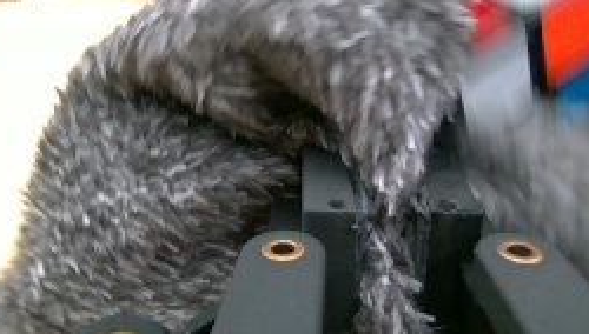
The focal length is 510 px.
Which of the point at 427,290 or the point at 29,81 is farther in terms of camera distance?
the point at 29,81

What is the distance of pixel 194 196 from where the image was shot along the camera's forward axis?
0.099 meters

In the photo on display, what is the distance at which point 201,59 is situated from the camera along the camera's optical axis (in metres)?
0.099

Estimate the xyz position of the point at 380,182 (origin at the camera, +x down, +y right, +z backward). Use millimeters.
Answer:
(3, 14, -84)

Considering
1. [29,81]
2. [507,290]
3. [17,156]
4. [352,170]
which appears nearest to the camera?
[507,290]

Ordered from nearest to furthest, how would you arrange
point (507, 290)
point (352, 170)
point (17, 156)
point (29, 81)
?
1. point (507, 290)
2. point (352, 170)
3. point (17, 156)
4. point (29, 81)

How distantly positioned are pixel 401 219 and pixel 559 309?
29 millimetres

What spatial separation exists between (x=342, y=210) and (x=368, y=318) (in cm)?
1.8

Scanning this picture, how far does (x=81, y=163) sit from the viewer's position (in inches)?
4.23

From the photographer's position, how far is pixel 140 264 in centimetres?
9.9

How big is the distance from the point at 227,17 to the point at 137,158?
0.033m

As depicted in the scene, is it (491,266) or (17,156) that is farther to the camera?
(17,156)

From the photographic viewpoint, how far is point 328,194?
83 millimetres

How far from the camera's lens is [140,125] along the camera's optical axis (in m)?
0.106

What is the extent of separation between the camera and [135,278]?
100mm

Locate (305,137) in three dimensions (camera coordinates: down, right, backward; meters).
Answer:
(-0.005, 0.002, -0.096)

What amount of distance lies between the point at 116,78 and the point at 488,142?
0.261 ft

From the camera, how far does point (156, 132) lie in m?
0.104

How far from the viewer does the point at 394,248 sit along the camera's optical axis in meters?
0.083

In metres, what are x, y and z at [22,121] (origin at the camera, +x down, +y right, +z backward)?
(-0.030, -0.178, -0.341)

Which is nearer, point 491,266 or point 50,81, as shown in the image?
point 491,266

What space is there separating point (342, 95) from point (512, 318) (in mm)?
43

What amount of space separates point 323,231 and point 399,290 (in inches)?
0.60
